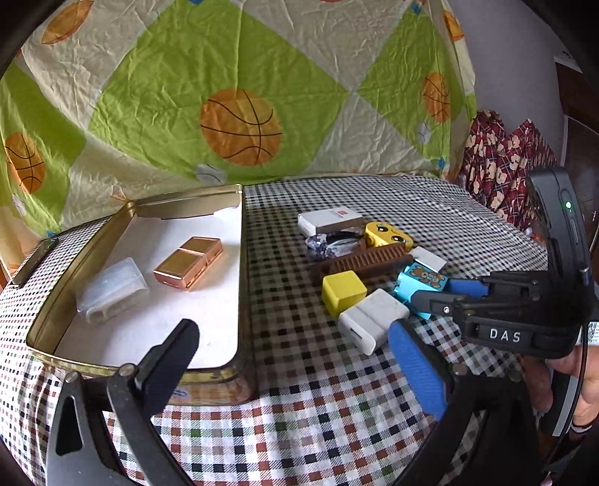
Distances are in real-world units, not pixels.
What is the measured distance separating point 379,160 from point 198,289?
0.501 meters

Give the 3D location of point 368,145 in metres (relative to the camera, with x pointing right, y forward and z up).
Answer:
(0.178, 0.470, 0.258)

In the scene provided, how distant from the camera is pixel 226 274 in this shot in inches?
8.70

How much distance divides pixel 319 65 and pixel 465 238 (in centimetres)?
42.1

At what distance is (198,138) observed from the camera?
1.148ft

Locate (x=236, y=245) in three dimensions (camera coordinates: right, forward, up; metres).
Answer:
(-0.067, 0.264, 0.012)

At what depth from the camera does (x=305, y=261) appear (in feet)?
0.817

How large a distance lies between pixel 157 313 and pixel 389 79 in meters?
0.618

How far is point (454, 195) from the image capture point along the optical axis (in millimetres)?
474

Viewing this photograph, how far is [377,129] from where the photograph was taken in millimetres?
453

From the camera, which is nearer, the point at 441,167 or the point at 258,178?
the point at 258,178

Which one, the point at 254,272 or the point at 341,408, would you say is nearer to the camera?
the point at 341,408

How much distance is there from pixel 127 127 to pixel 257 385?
44.7 cm

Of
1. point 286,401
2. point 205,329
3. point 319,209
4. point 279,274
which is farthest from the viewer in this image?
point 319,209

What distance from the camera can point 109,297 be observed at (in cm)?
15.6

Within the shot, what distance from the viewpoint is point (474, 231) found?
0.322m

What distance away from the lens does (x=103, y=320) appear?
0.153m

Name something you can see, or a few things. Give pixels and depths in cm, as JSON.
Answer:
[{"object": "gold tin", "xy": [210, 374], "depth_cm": 9.3}, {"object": "copper case", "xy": [189, 262], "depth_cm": 20.9}]
